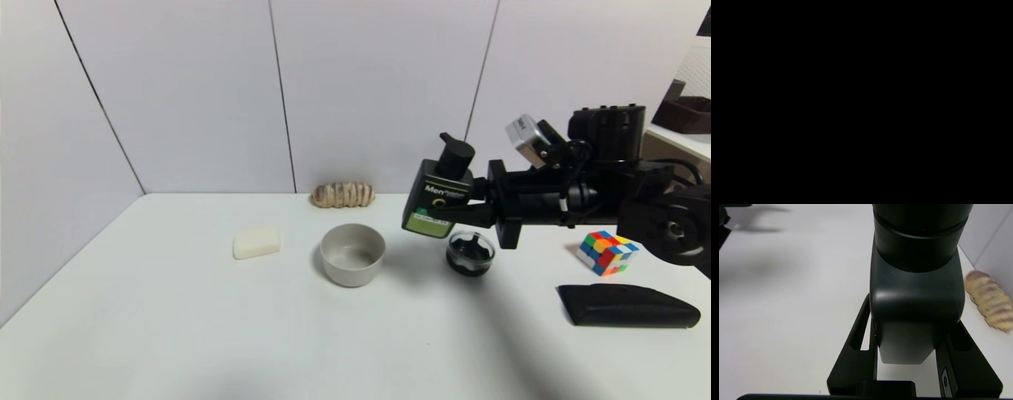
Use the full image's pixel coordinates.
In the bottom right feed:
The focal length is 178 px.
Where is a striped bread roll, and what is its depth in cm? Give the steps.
Position in the image: (993, 302)
Opposite edges: (979, 310), (1004, 291)
Size in pixels = √((1004 - 979)² + (310 - 291)²) = 31 px
Real size ≈ 6.7 cm
Distance = focal length · real size / size in pixels = 178 · 6.7 / 31 = 38.5 cm
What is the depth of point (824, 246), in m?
0.471
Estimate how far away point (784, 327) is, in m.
0.306
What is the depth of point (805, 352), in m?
0.286
